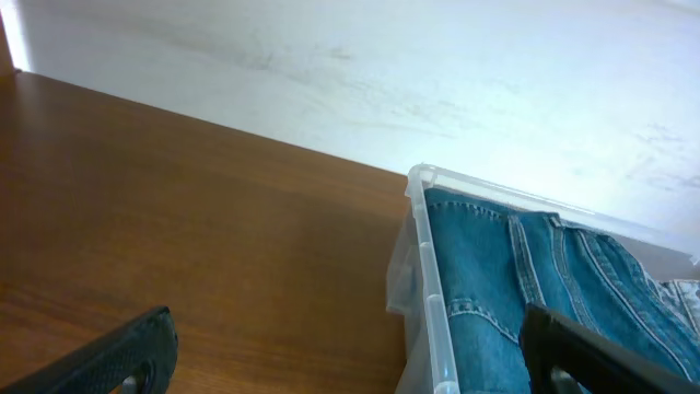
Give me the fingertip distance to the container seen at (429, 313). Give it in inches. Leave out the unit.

5.3

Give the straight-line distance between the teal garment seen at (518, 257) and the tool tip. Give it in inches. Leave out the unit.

9.6

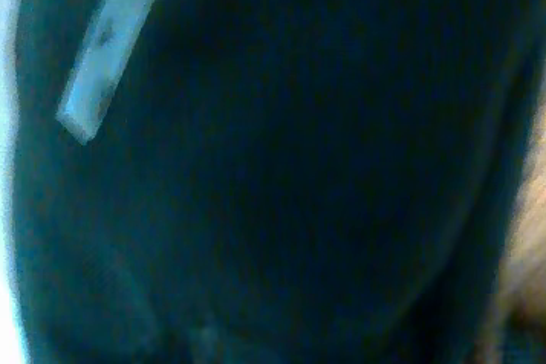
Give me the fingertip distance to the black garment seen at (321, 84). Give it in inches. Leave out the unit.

2.1

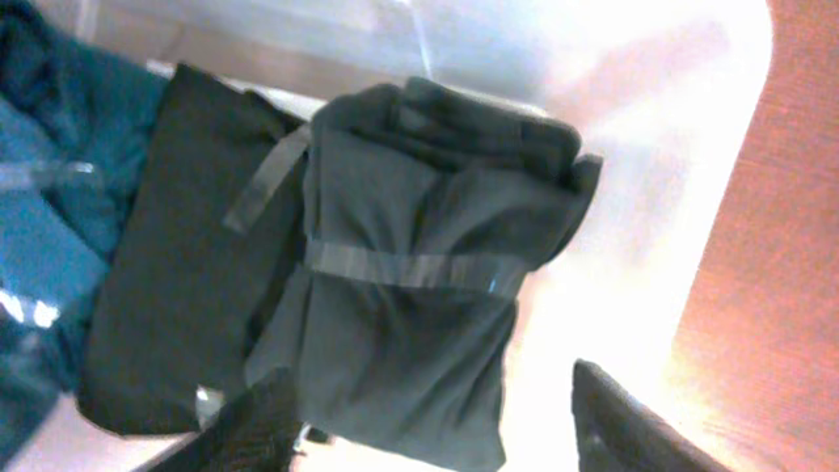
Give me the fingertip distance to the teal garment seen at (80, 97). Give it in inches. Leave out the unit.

7.9

